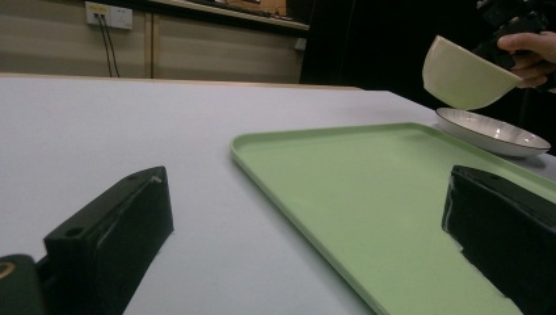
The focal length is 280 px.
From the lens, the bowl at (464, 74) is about 0.36 m away.
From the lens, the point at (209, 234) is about 0.18 m away.
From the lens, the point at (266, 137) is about 0.31 m away.
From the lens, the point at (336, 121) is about 0.44 m away.
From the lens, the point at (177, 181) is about 0.23 m away.
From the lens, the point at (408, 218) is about 0.25 m away.
